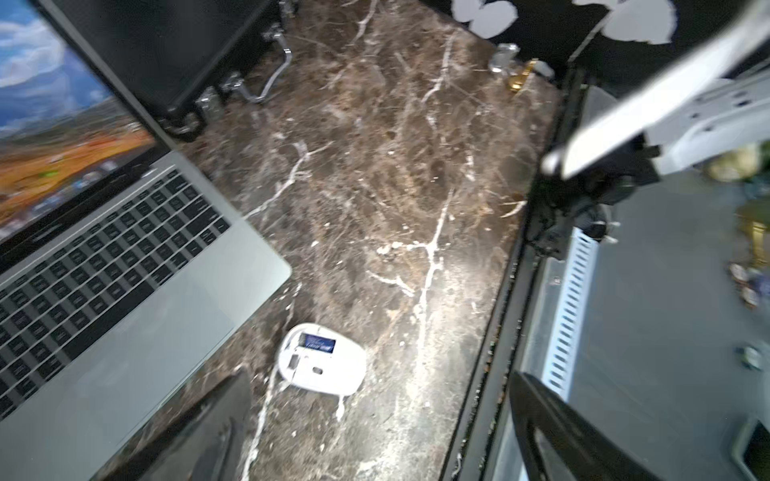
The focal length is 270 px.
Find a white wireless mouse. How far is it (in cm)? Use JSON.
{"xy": [322, 361], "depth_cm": 29.2}
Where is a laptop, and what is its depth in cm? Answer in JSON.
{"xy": [137, 269], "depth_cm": 30.4}
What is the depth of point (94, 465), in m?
0.252
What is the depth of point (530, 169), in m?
0.467
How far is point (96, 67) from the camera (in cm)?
25.9
